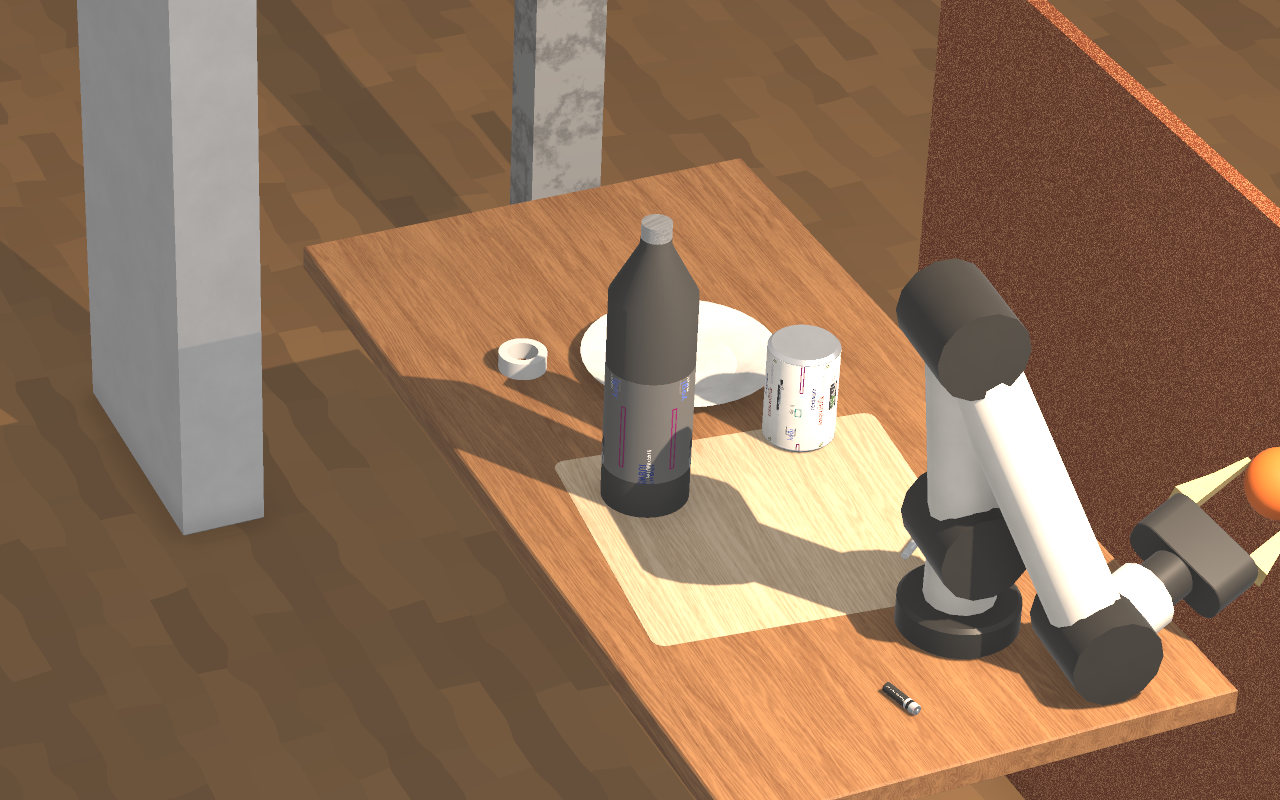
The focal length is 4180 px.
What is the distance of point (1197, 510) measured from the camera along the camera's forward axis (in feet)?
12.958

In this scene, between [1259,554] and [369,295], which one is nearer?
[1259,554]

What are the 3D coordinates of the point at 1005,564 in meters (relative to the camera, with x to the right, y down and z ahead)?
(0.339, 0.153, 3.879)

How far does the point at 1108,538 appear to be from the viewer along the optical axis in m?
4.606

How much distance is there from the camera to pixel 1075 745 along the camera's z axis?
12.606ft

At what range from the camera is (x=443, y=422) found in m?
4.220

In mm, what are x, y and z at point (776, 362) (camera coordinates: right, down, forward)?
(135, -37, 4150)

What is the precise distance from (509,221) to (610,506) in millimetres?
550

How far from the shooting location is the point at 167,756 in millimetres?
4940

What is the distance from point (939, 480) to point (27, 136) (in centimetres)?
262.1

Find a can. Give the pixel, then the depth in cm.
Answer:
[801, 388], 415.2 cm

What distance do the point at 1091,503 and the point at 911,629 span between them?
0.750m

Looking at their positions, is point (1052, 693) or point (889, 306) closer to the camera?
point (1052, 693)

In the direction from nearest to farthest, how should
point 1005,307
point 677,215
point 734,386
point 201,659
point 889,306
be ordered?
point 1005,307 < point 734,386 < point 677,215 < point 201,659 < point 889,306

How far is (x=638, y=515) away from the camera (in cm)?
409.2

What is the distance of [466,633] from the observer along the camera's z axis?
516.4 cm

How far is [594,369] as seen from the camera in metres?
4.285

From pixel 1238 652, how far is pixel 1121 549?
23.9 centimetres
